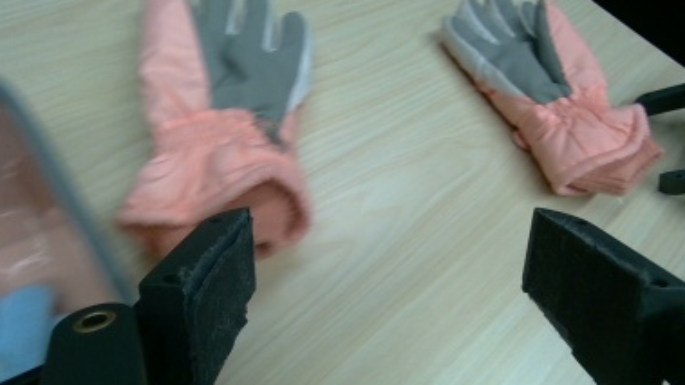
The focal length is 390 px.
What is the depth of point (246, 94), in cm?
22.1
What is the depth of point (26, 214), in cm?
20.2
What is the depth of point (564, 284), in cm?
8.5
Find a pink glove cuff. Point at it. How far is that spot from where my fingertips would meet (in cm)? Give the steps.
Where the fingertips would meet: at (389, 234), depth ≈ 11.4 cm
Pink glove cuff: at (215, 170), depth ≈ 18.7 cm
Ahead = object depth - fingertip depth = 18.7 - 11.4 = 7.3 cm
Right of the fingertips ≈ -7.7 cm
Down from the fingertips ≈ -2.5 cm
Distance = √(ahead² + right² + down²) = √(7.3² + (-7.7)² + (-2.5)²) = 10.9 cm
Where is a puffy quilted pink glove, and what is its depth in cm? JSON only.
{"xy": [517, 47], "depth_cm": 32.2}
